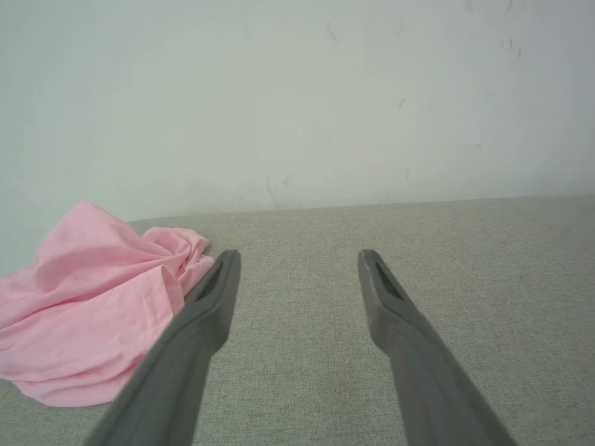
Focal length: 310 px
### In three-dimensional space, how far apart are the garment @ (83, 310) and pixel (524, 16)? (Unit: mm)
668

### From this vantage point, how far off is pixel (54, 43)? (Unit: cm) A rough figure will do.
44

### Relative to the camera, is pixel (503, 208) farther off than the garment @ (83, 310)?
Yes

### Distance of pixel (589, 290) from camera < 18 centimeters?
No

